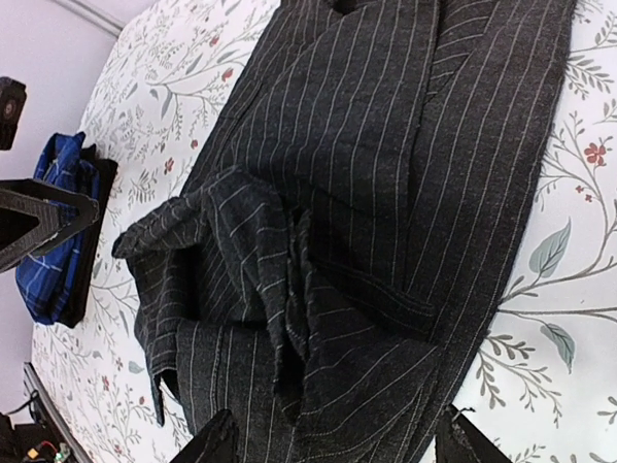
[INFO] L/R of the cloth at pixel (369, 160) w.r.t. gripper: Right.
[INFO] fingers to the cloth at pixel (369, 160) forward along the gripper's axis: 112 millimeters.
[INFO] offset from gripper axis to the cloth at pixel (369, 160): 18 millimeters right, 52 millimeters up.
